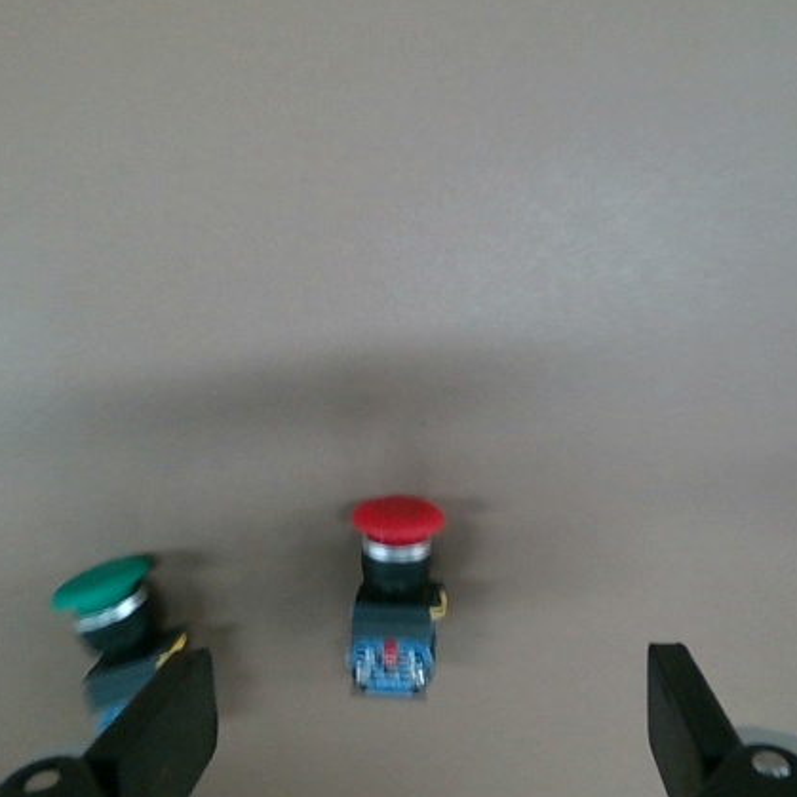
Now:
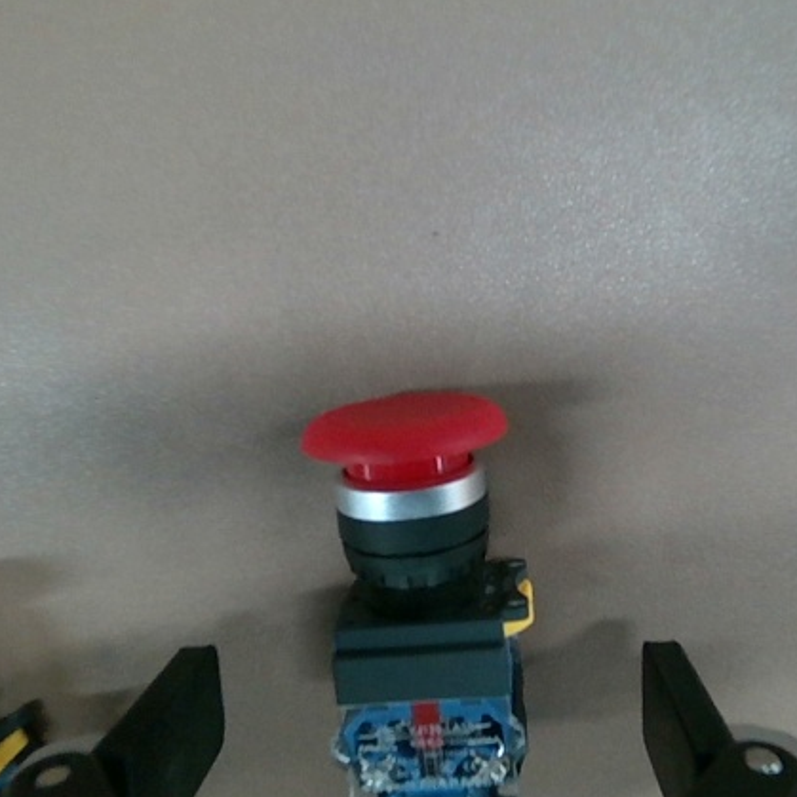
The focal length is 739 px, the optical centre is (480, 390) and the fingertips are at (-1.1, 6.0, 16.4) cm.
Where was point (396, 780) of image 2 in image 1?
[372, 678]
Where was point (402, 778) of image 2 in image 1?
[375, 677]
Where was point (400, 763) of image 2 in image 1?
[375, 670]
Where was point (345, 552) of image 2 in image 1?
[362, 567]
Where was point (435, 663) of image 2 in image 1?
[398, 626]
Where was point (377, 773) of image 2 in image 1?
[364, 674]
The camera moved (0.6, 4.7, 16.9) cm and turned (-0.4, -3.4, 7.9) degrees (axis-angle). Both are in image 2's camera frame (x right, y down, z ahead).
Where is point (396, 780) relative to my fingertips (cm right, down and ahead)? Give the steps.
Match in image 1: (372, 678)
Lens distortion: small
With the camera's turn undone = (372, 678) rotated by (0.4, 3.4, -7.9) degrees = (456, 680)
Shift in y = 680 − 780 = -100 px
Pixels from centre = 680 − 390 = 290 px
Depth = (focal length × move down − pixels from centre × move ahead) ÷ shift = (739 × 4.7 − 290 × 16.9) ÷ (-100) = (3473.3 − 4901) ÷ (-100) = -1427.7 ÷ (-100) = 14.3 cm
Right of the camera = (x − centre x) × depth ÷ focal length = (396 − 480) × 14.3 ÷ 739 = -1.6 cm
Down from the camera = (y − centre y) × depth ÷ focal length = (780 − 390) × 14.3 ÷ 739 = 7.5 cm
Offset = (right, down, depth) − fingertips = (-1.6, 7.5, 14.3) − (-1.1, 6.0, 16.4) = (-0.5, 1.5, -2.1) cm
Between the fingers? maybe
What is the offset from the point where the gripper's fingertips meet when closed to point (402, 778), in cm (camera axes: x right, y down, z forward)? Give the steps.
Match in image 1: (375, 677)
Lens distortion: small
With the camera's turn undone = (375, 677) rotated by (0.4, 3.4, -7.9) degrees = (459, 678)
Shift in y = 678 − 778 = -100 px
Pixels from centre = 678 − 390 = 288 px
Depth = (focal length × move down − pixels from centre × move ahead) ÷ shift = (739 × 4.7 − 288 × 16.9) ÷ (-100) = (3473.3 − 4867.2) ÷ (-100) = -1393.9 ÷ (-100) = 13.9 cm
Right of the camera = (x − centre x) × depth ÷ focal length = (402 − 480) × 13.9 ÷ 739 = -1.5 cm
Down from the camera = (y − centre y) × depth ÷ focal length = (778 − 390) × 13.9 ÷ 739 = 7.3 cm
Offset = (right, down, depth) − fingertips = (-1.5, 7.3, 13.9) − (-1.1, 6.0, 16.4) = (-0.4, 1.3, -2.5) cm
Between the fingers? maybe
